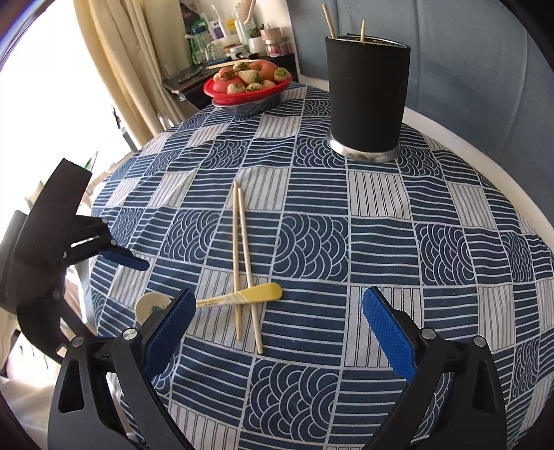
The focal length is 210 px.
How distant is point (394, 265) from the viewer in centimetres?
17.7

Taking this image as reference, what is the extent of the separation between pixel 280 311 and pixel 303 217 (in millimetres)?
100

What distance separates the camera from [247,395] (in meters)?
0.137

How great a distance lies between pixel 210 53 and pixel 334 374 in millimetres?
964

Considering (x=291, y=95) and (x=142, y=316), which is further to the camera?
(x=291, y=95)

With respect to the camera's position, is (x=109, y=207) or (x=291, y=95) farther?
(x=291, y=95)

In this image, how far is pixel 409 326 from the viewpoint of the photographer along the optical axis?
0.071 meters

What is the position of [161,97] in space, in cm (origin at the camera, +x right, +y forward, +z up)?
(-55.2, 77.0, 63.7)

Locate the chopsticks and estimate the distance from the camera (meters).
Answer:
(247, 256), 0.208 meters

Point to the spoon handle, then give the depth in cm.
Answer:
(242, 296), 17.9 cm

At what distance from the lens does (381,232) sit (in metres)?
0.198

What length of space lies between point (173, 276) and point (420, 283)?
0.253 m

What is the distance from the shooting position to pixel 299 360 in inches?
5.90

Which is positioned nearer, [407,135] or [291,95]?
[407,135]

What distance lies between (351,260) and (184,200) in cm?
22.7

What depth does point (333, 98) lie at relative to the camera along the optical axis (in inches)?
8.99

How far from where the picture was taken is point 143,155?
1.305 feet

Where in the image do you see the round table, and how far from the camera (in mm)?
(436, 196), 209 mm

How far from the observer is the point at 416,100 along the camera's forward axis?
0.295 meters

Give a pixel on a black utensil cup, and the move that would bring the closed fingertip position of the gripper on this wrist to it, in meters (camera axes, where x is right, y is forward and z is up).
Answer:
(367, 93), offset (0.100, 0.057, 0.188)

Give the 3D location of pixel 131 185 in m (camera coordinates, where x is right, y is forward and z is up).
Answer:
(-0.283, 0.339, 0.088)
